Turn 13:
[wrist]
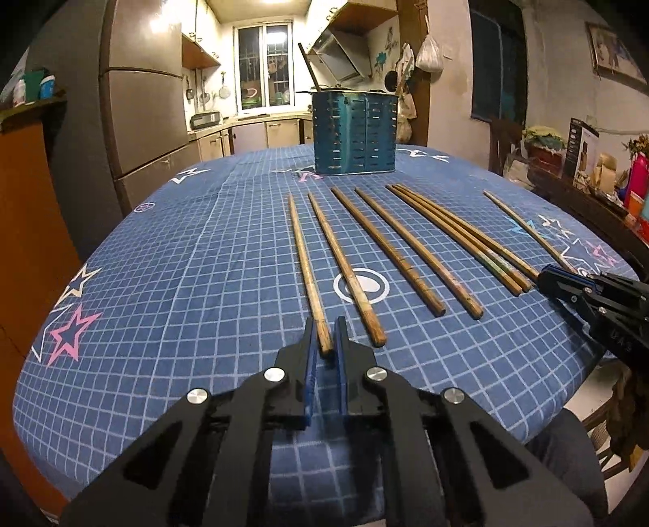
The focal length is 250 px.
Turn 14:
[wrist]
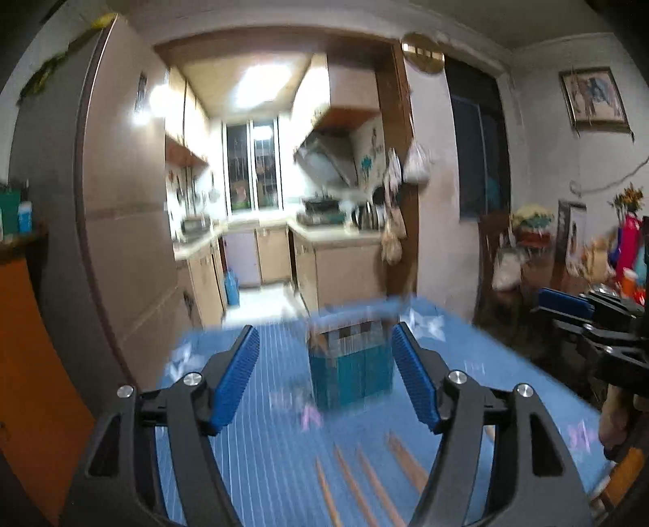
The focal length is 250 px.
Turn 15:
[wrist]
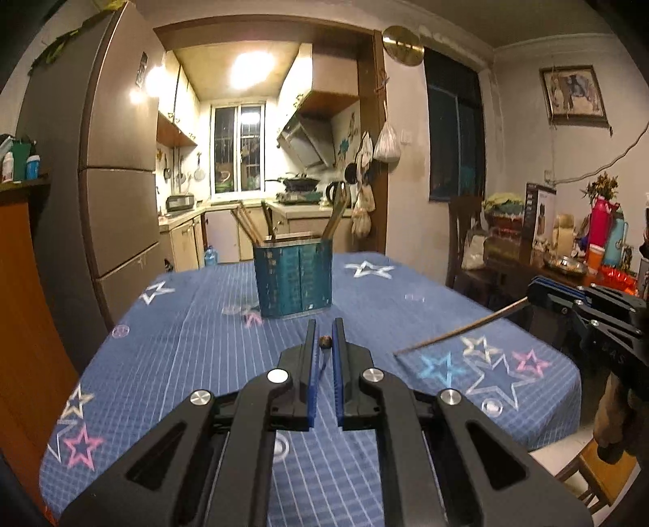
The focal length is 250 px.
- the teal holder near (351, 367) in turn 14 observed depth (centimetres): 34.2
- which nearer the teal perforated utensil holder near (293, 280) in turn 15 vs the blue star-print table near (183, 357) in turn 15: blue star-print table
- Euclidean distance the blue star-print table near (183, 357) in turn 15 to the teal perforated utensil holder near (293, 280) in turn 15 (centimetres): 23.1
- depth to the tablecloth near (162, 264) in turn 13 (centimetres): 19.1
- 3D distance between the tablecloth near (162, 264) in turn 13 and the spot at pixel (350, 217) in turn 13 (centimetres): 18.8
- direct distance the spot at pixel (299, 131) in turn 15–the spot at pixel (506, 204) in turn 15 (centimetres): 200.2
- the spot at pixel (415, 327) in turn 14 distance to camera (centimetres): 61.3
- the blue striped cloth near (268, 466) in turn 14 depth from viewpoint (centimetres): 26.3
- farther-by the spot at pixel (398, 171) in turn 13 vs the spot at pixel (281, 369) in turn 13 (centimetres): 32.9
